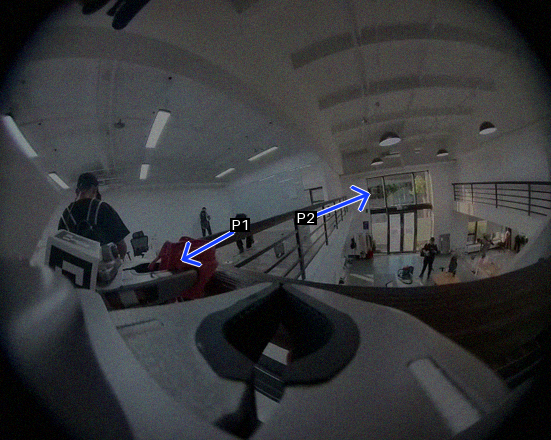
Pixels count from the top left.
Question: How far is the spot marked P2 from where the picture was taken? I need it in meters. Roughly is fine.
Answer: 5.9 meters.

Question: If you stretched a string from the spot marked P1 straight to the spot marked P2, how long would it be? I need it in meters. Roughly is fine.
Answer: 7.6 meters.

